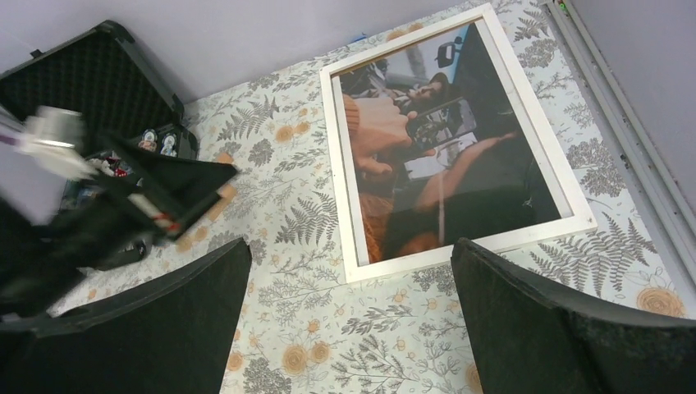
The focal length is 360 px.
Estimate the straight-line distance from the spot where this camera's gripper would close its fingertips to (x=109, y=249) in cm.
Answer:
28.2

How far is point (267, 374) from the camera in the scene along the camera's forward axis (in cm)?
52.8

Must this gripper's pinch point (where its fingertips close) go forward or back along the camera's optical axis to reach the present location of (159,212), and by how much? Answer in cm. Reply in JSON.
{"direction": "forward", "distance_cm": 17.7}

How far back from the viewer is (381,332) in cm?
49.5

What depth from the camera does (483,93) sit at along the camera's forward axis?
57.8 centimetres

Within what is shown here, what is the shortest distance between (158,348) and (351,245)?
1.571ft

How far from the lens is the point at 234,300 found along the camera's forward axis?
0.425ft

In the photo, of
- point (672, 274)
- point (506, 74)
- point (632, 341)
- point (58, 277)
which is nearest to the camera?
point (632, 341)

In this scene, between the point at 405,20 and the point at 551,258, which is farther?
the point at 405,20

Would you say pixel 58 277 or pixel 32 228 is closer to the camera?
pixel 32 228

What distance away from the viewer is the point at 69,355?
0.055 metres

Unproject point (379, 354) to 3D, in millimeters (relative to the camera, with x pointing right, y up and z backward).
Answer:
(38, -209, -484)

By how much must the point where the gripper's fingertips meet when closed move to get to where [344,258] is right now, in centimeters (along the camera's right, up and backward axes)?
(-1.0, -7.0, -40.2)

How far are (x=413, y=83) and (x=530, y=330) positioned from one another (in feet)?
1.999

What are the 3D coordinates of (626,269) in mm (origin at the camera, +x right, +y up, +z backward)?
(332, -83, -423)

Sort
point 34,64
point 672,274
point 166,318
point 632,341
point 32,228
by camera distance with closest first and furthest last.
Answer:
point 632,341, point 166,318, point 32,228, point 672,274, point 34,64

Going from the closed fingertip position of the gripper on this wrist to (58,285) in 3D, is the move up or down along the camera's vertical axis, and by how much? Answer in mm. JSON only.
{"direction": "down", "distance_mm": 53}

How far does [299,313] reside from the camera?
21.51 inches

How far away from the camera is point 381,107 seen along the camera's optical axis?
640 millimetres

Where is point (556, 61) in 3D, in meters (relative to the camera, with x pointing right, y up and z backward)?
(0.326, 0.221, -0.558)

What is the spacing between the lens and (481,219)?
501 millimetres

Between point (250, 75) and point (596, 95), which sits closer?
point (596, 95)

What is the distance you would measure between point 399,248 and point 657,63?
15.94 inches

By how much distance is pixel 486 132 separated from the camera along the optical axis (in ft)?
1.804

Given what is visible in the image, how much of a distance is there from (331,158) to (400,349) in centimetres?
33.1

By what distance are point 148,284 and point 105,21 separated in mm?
746

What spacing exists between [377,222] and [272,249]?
0.191m
